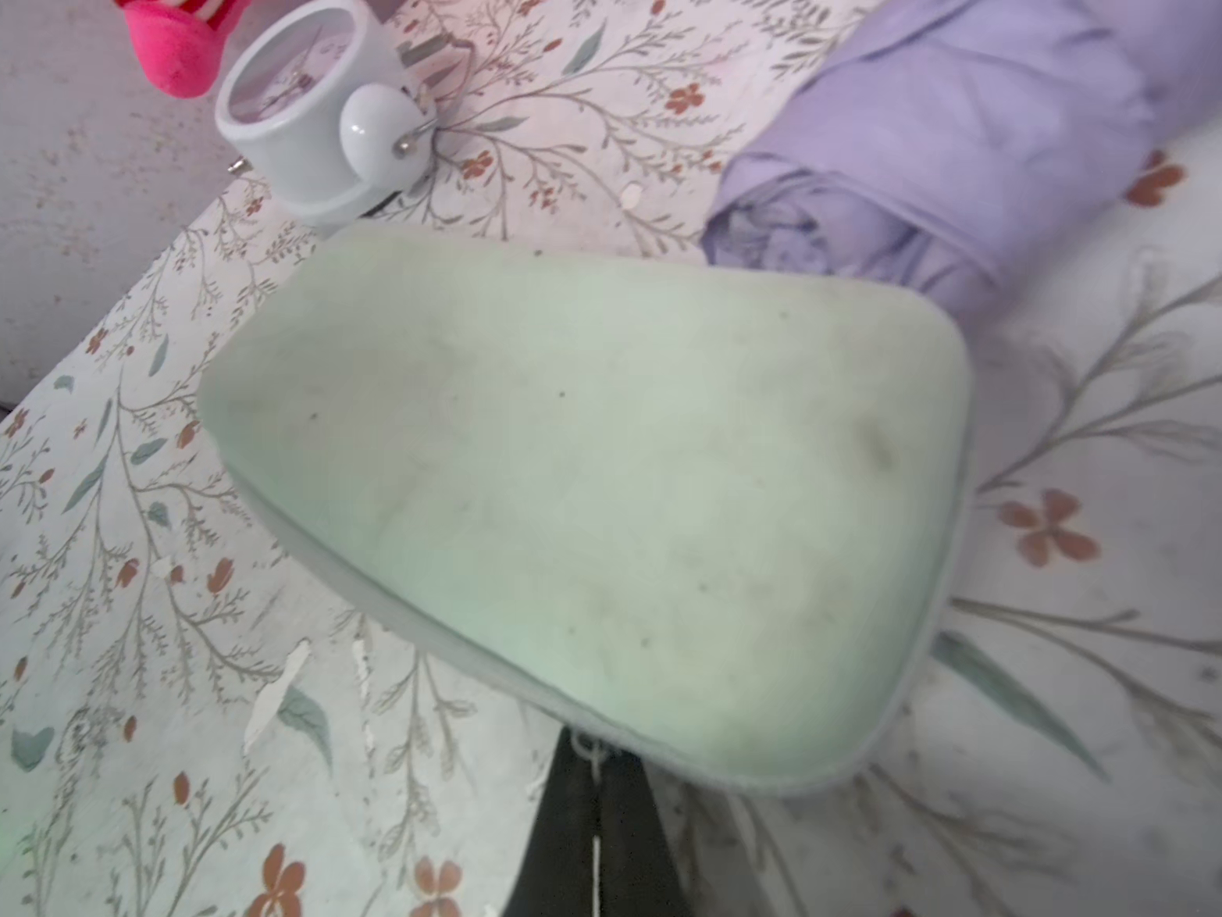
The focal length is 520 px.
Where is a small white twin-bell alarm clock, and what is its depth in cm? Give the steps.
Location: (324, 112)
Endpoints: (254, 166), (401, 64)
Size in the image = √((401 - 254)² + (166 - 64)²) = 179 px
True size ≈ 7.5 cm
Distance from the camera = focal length × true size / size in the image = 520 × 7.5 / 179 = 21.8 cm
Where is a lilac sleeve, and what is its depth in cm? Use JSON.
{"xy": [974, 125], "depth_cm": 9.2}
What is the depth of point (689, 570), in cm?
8.2
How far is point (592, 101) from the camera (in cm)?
21.0
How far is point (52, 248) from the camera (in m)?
0.37
